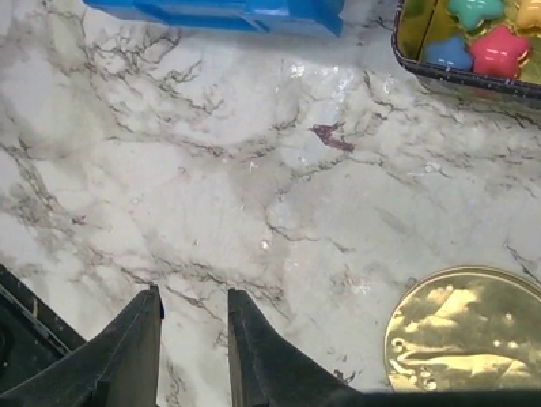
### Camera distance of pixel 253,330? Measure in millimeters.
Its depth is about 107 mm.

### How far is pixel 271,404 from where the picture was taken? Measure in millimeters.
Roughly 69 mm from the viewpoint.

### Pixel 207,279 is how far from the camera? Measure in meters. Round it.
0.33 m or so.

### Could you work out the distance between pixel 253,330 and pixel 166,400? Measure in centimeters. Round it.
27 cm or so.

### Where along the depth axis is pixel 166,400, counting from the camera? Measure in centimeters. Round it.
Estimated at 35 cm.

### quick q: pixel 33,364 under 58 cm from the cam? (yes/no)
yes

